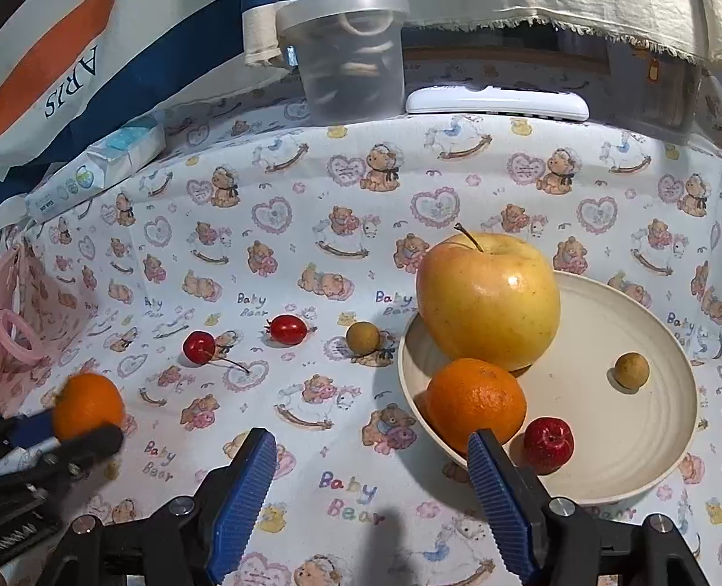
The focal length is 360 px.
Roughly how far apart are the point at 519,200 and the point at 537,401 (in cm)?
14.8

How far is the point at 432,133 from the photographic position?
0.24 metres

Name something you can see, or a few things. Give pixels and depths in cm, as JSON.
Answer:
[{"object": "plate", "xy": [662, 414], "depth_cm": 15.4}, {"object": "cloth", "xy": [312, 225], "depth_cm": 28.9}]

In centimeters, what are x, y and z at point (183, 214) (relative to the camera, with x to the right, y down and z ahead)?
(-16.5, -7.7, 30.6)

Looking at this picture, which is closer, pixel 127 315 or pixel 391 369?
pixel 391 369

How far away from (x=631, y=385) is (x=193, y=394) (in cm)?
30.1

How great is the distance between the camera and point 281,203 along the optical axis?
28.6 cm

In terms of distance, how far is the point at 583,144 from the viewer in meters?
0.21

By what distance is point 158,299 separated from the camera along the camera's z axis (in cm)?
35.5

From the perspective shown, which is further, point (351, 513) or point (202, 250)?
point (202, 250)

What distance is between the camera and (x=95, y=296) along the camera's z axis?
38.0cm

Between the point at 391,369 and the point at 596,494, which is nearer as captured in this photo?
the point at 596,494

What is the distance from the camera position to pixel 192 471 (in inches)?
7.21

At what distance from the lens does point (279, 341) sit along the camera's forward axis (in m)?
0.27

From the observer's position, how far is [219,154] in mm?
273

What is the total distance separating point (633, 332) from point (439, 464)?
6.95 inches

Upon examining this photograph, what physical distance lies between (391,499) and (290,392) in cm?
10.3

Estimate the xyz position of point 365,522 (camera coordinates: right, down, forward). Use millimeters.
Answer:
(1, 109, 148)
